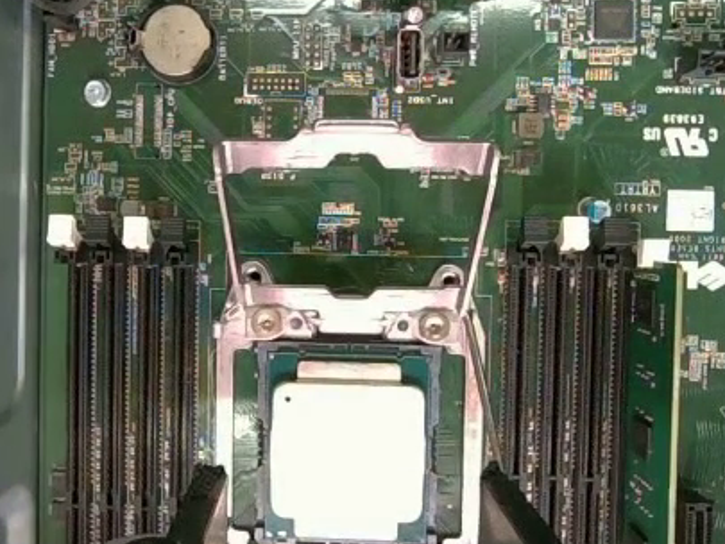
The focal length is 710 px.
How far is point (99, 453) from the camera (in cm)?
20.7
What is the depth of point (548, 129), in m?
0.201
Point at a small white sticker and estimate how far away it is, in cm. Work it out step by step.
Position in the image: (691, 208)
Edges: (666, 210), (715, 210)
Apparent span = 715 − 666 = 49 px
True span ≈ 1.4 cm
Depth = focal length × true span / apparent span = 710 × 1.4 / 49 = 20.3 cm
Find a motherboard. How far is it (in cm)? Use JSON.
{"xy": [405, 213], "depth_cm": 20.3}
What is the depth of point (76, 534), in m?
0.208
